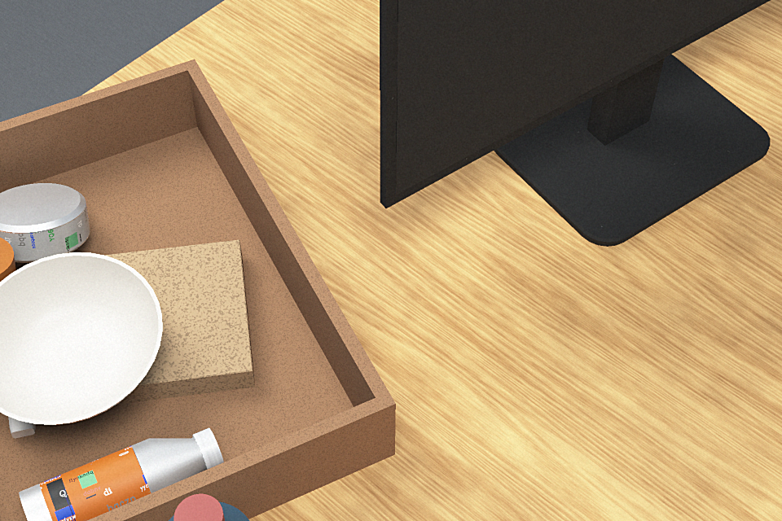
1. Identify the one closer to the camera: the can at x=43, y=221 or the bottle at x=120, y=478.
The bottle
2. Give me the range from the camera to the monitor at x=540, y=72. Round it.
95 cm
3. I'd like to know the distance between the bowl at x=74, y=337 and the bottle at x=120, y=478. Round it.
14 cm
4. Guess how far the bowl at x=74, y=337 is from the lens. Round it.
96 cm
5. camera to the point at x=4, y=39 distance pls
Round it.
222 cm
